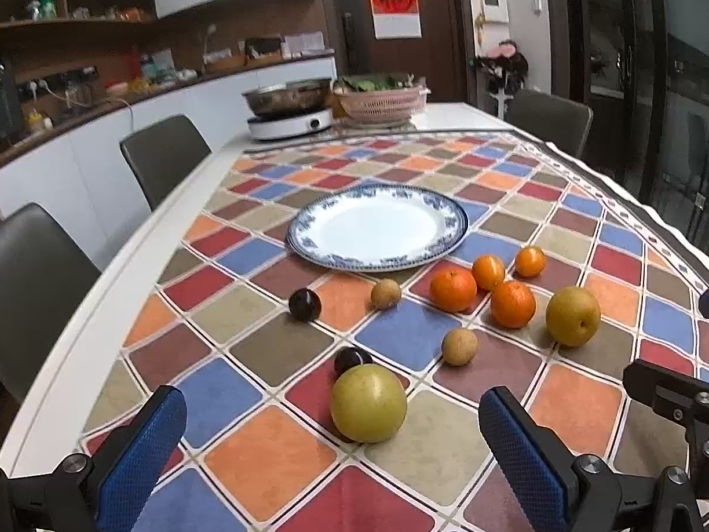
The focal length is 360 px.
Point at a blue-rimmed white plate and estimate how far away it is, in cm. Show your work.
Location: (370, 227)
Edge pixels: (289, 228), (467, 228)
Size in pixels = 467 - 289 = 178 px
Actual size ≈ 21.7 cm
Distance from the camera = focal length · actual size / size in pixels = 360 · 21.7 / 178 = 43.9 cm
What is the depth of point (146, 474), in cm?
7.5
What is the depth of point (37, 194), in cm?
74.5
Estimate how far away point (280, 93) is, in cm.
83.2
